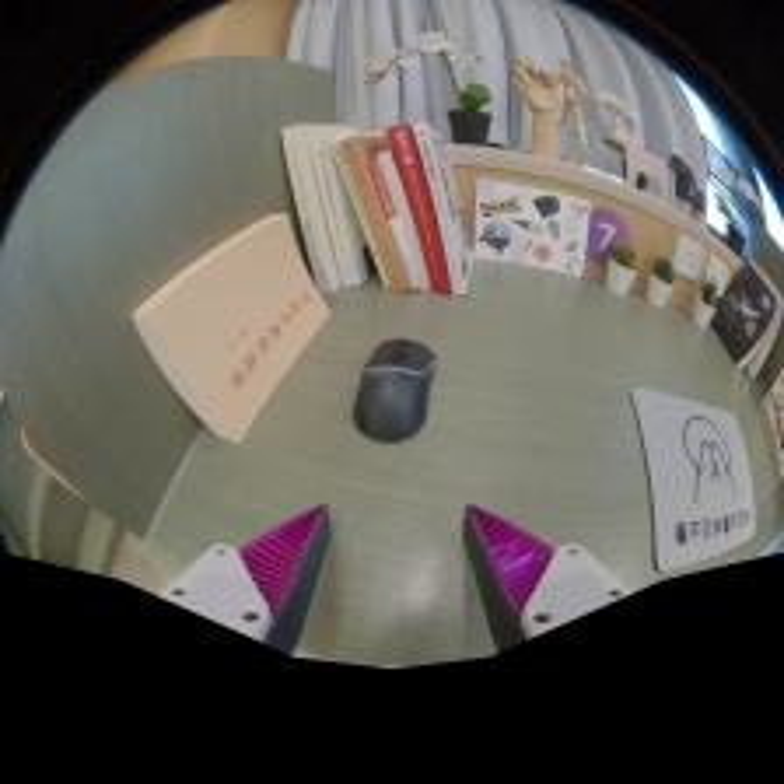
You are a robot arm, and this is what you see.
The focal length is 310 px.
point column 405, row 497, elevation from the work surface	0 millimetres.
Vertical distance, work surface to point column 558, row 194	141 millimetres.
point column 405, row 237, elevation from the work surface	82 millimetres.
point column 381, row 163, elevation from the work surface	182 millimetres.
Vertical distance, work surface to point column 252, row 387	22 millimetres.
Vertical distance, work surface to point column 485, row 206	96 millimetres.
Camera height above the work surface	206 millimetres.
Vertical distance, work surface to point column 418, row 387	26 millimetres.
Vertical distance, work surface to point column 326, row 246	73 millimetres.
